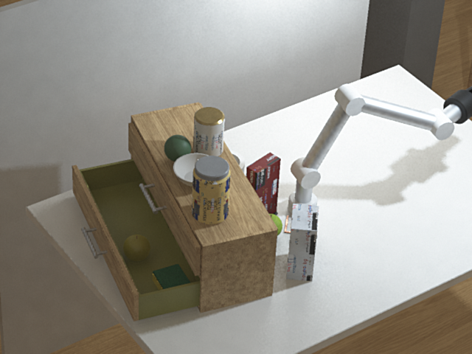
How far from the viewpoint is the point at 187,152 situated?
11.842 ft

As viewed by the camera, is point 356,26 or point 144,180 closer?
point 144,180

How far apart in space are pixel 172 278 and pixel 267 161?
0.392 meters

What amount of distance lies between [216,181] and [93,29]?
0.685m

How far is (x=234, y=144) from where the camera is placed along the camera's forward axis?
13.286ft

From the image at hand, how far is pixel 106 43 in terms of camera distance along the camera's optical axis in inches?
153.51

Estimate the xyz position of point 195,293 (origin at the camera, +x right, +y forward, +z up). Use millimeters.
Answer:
(-95, 3512, -274)

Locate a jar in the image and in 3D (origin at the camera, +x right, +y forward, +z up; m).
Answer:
(211, 189), at (-0.056, 3.392, -0.029)

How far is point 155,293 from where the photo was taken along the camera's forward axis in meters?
3.464

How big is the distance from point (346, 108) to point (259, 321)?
56.9 centimetres

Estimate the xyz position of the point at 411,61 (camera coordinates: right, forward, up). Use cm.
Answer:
(58.9, 501.6, 38.8)

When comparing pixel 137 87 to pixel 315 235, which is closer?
pixel 315 235

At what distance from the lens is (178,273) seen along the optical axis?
140.80 inches

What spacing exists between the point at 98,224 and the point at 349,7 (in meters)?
1.175

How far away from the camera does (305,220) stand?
140.25 inches

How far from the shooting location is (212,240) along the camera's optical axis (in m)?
3.424

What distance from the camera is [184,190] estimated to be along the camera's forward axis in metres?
3.557
